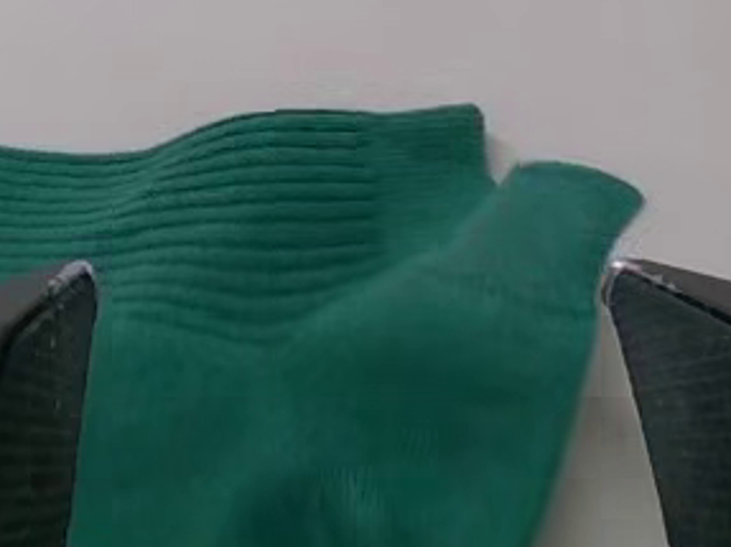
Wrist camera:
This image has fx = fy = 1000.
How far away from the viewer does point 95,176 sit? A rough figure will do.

17 cm

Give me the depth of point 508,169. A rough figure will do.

16 cm

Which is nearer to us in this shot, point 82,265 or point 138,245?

point 82,265

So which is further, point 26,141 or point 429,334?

point 26,141

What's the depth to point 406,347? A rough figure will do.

13 cm

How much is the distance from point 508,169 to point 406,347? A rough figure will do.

4 cm

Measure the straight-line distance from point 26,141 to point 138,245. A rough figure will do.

4 cm

